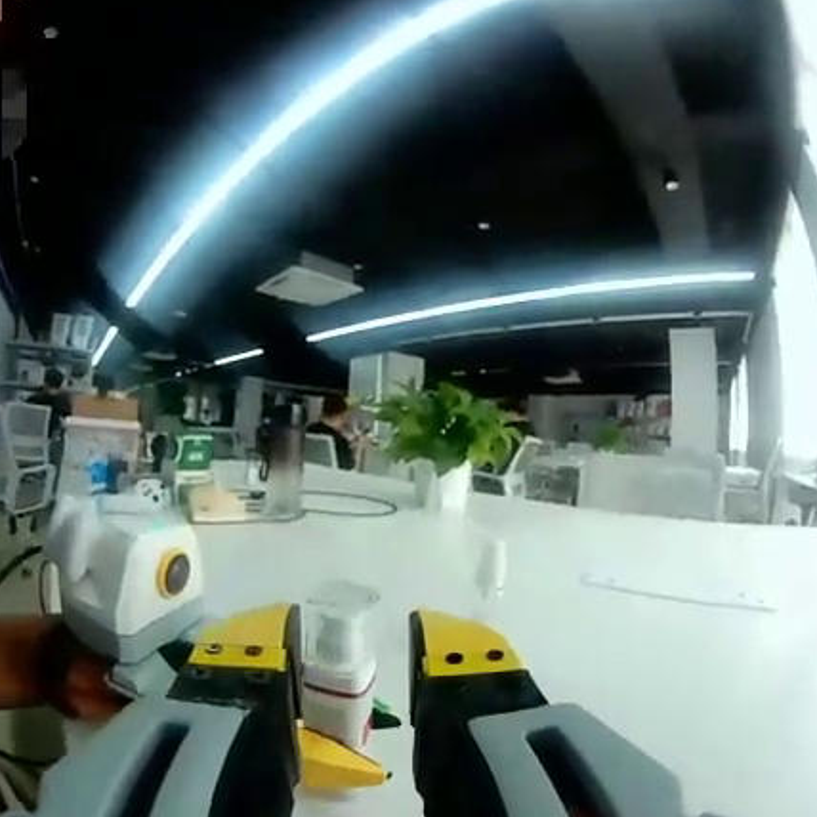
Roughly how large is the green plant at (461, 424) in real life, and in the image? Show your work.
Physical span ~ 30.6 cm
Endpoints: (389, 435), (510, 417)
Span in the image = sqrt((510 - 389)**2 + (435 - 417)**2) = 122 px
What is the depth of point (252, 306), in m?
4.747
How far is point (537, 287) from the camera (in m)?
3.569
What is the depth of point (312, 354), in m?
5.689
